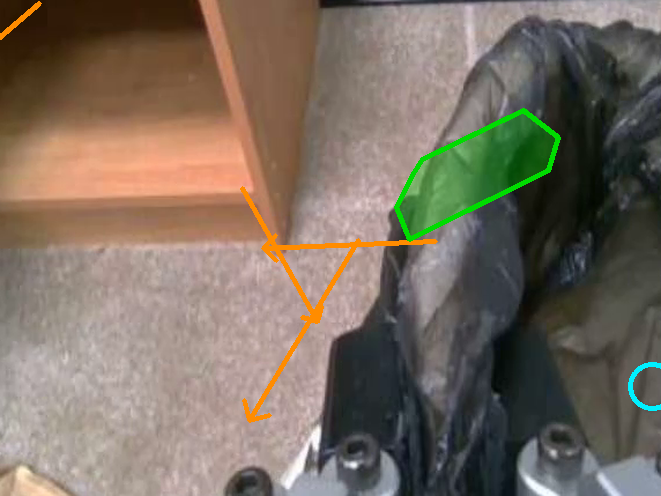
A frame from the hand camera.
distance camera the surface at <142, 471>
505 mm.

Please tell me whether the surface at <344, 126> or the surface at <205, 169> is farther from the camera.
The surface at <344, 126>.

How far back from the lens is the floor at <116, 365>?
563 mm.

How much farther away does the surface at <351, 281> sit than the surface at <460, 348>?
461 mm.

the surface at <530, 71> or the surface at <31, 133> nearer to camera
The surface at <530, 71>.

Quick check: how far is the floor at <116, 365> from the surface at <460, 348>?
516 mm.

